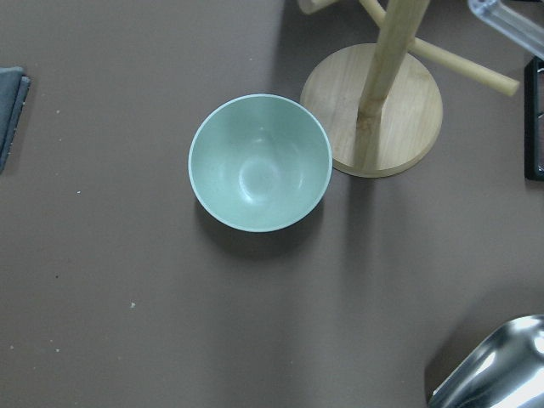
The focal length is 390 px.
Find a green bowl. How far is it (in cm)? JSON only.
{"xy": [261, 157], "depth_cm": 41.6}
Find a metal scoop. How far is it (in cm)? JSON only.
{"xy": [501, 376], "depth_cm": 34.1}
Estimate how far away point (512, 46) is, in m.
0.434
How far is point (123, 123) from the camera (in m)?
0.447
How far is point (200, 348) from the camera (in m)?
0.390
